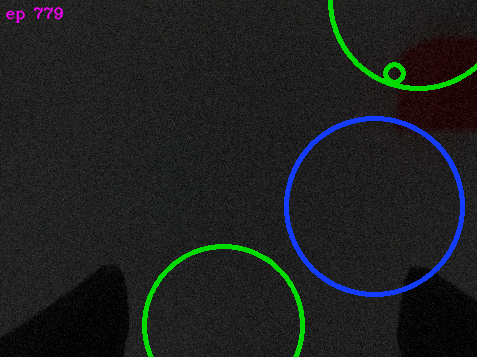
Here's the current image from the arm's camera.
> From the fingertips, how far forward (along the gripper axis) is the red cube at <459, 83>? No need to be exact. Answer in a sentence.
Depth-wise, along the approach, the red cube at <459, 83> lies in front of the fingers by 155 millimetres.
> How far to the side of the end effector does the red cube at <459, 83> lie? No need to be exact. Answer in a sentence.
The horizontal offset in the image from the tool tip to the red cube at <459, 83> is 115 millimetres right.
